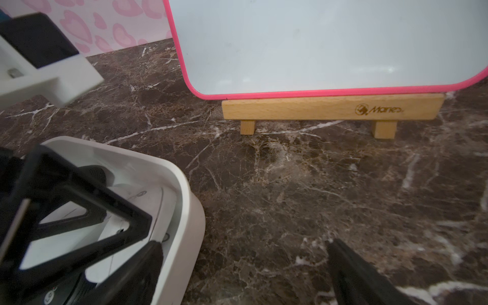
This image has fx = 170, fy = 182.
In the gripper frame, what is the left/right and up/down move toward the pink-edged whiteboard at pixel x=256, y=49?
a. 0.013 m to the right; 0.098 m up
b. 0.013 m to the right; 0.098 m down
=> a
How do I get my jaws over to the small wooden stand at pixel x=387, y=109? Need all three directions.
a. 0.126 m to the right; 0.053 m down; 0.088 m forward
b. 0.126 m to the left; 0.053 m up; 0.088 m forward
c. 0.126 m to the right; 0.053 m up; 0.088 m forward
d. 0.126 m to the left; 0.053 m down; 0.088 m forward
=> c
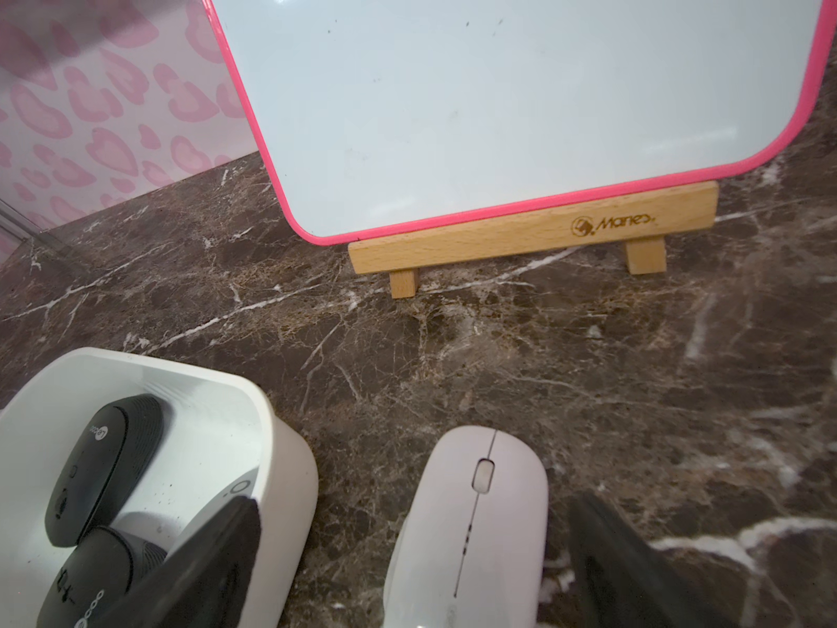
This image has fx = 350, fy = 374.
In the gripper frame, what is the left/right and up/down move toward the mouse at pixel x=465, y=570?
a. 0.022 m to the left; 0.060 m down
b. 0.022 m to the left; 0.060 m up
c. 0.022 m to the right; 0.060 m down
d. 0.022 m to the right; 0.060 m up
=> c
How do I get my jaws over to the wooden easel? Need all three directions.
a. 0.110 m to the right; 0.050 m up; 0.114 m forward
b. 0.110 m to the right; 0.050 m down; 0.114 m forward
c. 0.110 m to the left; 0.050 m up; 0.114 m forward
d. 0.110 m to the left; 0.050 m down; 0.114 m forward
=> a
